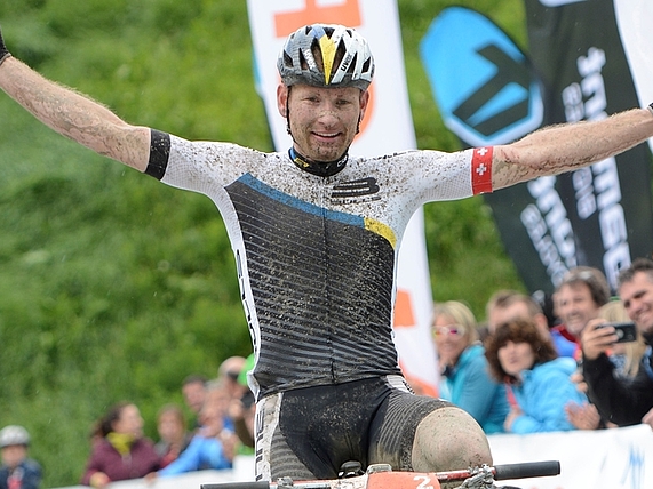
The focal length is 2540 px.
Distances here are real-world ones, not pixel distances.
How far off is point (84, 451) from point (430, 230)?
6398 mm

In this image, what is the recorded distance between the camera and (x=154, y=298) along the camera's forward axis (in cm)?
4073

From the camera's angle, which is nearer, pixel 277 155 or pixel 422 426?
pixel 422 426

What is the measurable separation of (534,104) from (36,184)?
21644mm

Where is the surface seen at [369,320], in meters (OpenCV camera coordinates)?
(0.18, 0.32, 10.74)

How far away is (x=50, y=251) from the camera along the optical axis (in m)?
41.6

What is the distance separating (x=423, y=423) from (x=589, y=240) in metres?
10.8

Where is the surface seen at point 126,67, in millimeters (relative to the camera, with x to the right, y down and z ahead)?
(-3405, -3006, 43196)

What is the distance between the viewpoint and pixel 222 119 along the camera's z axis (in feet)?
138

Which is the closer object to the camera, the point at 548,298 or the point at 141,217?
the point at 548,298

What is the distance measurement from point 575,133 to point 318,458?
6.42ft

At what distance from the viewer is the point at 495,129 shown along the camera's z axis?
2209 cm

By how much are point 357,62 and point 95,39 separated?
33.3 meters

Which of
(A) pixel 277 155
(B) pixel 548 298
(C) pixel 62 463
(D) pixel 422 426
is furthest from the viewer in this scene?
(C) pixel 62 463

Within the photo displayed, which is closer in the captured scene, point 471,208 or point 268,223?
point 268,223

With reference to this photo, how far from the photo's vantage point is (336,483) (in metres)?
8.57

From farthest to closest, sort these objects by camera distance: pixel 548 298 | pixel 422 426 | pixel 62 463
1. pixel 62 463
2. pixel 548 298
3. pixel 422 426

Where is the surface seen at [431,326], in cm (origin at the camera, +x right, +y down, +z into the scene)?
(84, 66, 2040)

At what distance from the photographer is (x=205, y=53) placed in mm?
43174

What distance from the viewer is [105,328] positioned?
40.5m

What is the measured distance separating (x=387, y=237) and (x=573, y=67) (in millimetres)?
8971

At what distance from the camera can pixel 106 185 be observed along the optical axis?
138ft

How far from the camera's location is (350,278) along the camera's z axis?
35.2ft
